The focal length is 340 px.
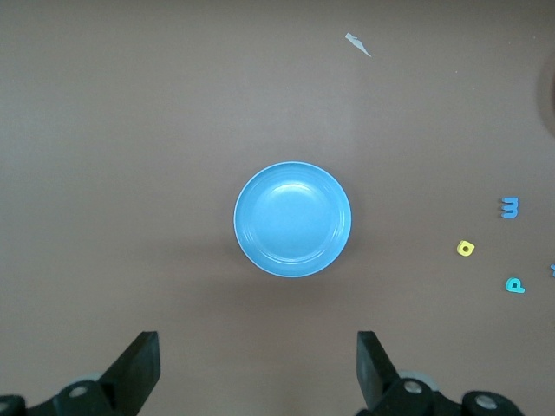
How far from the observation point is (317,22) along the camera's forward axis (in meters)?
0.551

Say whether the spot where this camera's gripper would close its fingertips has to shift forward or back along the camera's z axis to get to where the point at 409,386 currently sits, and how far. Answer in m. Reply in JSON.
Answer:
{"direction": "back", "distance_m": 0.060}

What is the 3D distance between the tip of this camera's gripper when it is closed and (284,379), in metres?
0.522

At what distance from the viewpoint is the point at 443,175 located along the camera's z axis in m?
0.582

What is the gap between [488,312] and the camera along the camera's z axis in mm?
611

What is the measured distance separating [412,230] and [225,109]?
0.385m

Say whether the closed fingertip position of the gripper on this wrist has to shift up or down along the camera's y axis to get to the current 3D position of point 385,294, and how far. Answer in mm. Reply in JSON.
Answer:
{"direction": "down", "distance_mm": 87}

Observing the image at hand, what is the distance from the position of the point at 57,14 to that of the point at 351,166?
0.546 m

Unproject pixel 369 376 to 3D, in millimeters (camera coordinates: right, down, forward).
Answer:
(34, 63, 128)

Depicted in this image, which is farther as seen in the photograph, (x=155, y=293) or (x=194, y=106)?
(x=155, y=293)

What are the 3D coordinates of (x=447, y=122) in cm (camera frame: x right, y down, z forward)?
(28.5, -15.3, 57.1)

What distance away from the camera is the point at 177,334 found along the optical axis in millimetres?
610

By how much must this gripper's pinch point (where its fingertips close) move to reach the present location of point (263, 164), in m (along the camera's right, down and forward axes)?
(-0.019, -0.144, 0.412)

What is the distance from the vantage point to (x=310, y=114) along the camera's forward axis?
0.567m

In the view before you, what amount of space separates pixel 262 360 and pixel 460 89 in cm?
59.2

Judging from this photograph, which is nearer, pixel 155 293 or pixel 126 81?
pixel 126 81

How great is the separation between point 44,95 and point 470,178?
74.1cm

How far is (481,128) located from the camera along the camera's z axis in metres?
0.573

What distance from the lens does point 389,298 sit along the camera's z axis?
606mm

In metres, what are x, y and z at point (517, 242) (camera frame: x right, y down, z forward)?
(0.425, 0.055, 0.597)

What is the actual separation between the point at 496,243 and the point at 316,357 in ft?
1.259

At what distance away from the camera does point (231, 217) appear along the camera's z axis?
0.586m

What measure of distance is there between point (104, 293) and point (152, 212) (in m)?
0.173

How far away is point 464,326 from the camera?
614 mm

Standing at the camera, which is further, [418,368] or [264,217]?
[418,368]
